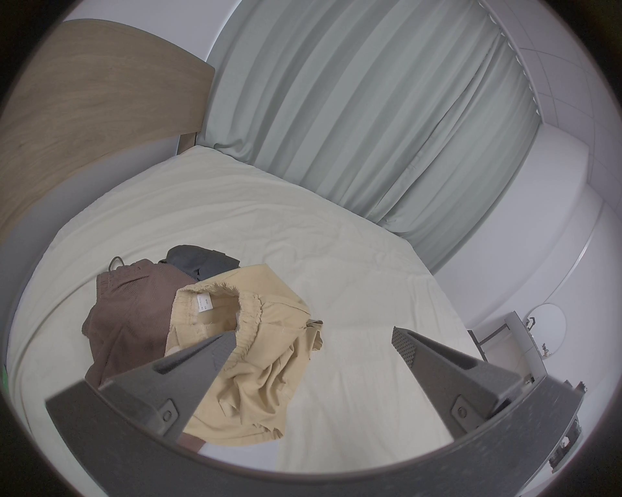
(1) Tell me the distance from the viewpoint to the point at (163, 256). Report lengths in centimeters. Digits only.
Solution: 28.4
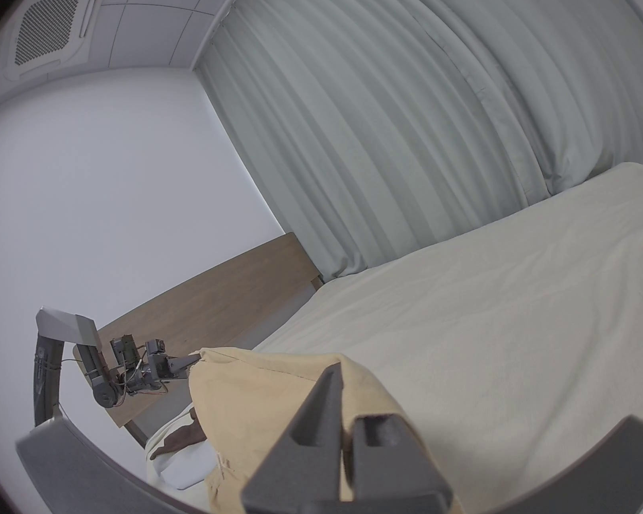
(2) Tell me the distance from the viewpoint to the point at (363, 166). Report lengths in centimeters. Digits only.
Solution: 107.8
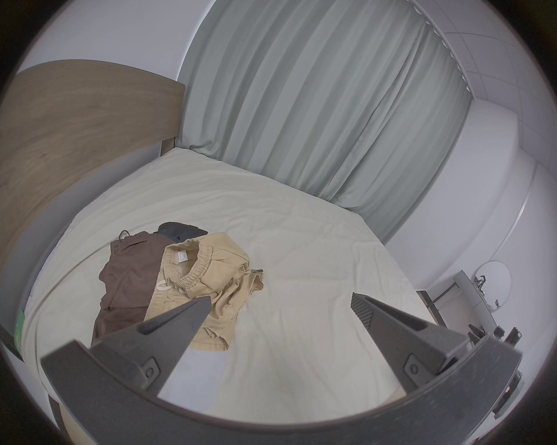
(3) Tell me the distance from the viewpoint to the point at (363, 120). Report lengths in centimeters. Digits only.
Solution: 103.1
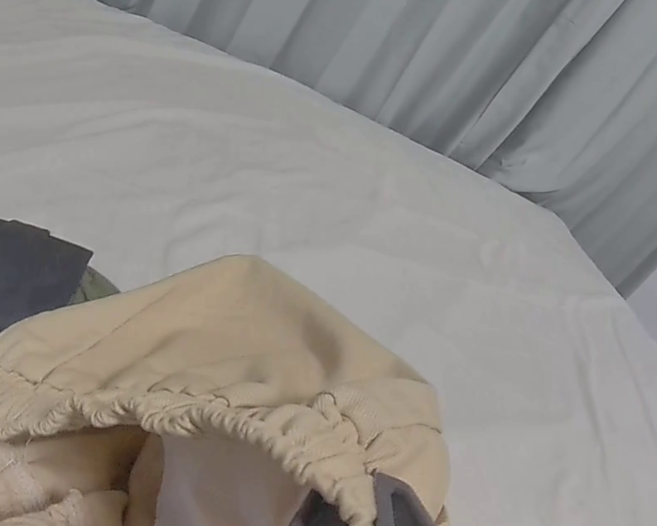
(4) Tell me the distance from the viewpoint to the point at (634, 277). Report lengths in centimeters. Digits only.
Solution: 185.0
